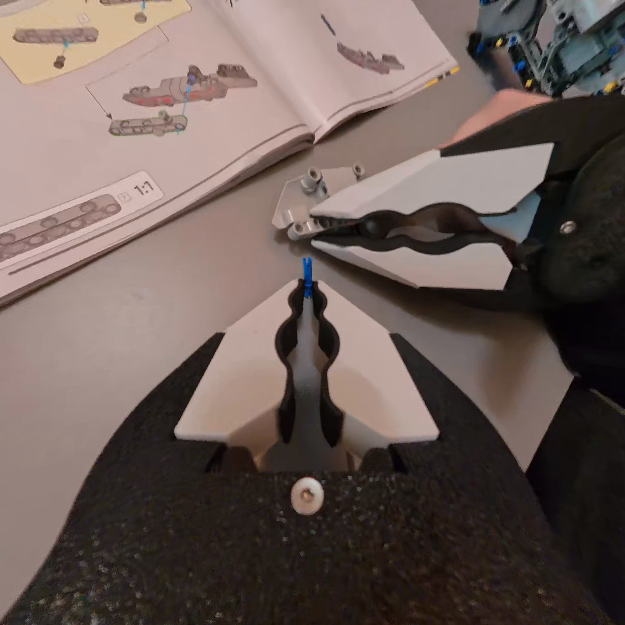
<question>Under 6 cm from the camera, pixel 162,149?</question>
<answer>No</answer>
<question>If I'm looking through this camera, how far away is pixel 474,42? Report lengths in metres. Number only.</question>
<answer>0.253</answer>
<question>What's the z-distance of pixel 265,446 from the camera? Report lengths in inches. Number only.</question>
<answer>2.8</answer>
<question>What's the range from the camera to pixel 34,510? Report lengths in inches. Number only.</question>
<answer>4.0</answer>
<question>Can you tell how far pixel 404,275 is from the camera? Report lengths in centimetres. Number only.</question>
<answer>14.4</answer>
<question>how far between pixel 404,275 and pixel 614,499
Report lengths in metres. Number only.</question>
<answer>0.192</answer>
